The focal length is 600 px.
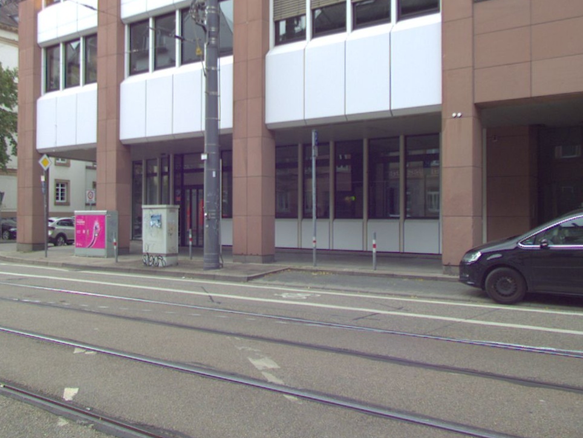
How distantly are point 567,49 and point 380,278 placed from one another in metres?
6.05

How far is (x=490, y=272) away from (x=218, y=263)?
22.5 ft

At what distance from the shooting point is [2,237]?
35463 millimetres

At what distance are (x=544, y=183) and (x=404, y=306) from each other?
917 centimetres

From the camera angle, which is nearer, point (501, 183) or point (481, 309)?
point (481, 309)

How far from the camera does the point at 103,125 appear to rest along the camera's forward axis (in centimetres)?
2024

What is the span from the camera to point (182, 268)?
1629cm

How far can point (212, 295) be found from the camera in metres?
11.6

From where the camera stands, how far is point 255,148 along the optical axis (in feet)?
55.3

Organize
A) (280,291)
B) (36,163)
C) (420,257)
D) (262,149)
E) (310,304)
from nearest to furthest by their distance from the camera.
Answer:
(310,304), (280,291), (262,149), (420,257), (36,163)

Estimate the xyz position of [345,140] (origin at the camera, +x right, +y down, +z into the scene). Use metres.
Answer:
(1.68, -2.47, 19.80)

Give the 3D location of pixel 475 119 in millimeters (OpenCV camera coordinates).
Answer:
(4027, -2151, 13980)

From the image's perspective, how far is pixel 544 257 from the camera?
10793 millimetres

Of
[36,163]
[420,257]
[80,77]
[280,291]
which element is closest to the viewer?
[280,291]

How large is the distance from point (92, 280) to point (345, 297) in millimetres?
6307

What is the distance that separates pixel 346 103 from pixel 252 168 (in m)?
3.21

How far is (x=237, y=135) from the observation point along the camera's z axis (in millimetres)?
17222

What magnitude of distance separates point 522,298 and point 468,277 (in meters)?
0.96

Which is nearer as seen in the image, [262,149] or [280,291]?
[280,291]

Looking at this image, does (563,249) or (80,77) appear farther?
(80,77)

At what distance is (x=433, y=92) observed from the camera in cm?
1447

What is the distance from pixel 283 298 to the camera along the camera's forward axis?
441 inches

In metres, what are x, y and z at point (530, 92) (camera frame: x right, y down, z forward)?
(4.93, -2.58, 13.33)
